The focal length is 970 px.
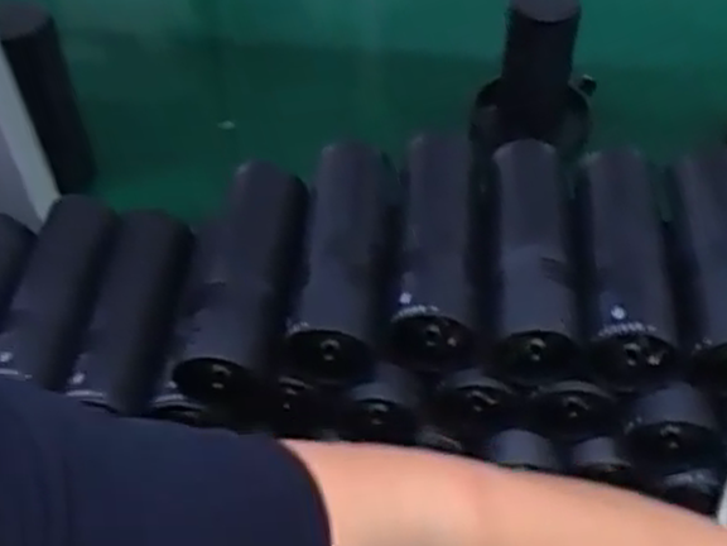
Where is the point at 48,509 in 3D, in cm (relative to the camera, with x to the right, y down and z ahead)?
(-9.9, 7.5, 30.4)

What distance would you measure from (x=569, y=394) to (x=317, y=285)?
166 millimetres

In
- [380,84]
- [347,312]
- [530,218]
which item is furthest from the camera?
[380,84]

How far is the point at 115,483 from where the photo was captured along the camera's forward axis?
13.11 inches

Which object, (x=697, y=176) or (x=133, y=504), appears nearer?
(x=133, y=504)

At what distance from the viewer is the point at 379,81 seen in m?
0.91

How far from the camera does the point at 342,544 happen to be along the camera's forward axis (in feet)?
1.20

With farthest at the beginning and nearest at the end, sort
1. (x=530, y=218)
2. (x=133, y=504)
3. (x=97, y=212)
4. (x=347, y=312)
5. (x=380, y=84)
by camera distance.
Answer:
(x=380, y=84) → (x=97, y=212) → (x=530, y=218) → (x=347, y=312) → (x=133, y=504)

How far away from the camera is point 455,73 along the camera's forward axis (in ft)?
2.92

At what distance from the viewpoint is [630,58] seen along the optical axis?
3.393 ft

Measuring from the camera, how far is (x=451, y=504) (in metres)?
0.38

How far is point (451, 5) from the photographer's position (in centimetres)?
121.8

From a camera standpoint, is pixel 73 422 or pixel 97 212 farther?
pixel 97 212

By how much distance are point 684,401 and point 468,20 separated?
0.77 m

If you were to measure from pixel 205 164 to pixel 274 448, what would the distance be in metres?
0.56

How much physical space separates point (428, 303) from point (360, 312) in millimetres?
40

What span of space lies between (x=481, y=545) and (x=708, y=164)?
1.208 ft

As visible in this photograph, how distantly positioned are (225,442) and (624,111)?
754 mm

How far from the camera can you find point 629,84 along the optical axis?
1.01 metres

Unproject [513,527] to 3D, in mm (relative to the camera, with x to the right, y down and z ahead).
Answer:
(59, 101, 385)

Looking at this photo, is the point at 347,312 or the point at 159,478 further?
the point at 347,312

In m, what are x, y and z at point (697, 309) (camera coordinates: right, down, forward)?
(0.196, 0.021, 0.576)

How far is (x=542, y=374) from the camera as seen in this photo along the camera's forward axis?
0.58 metres
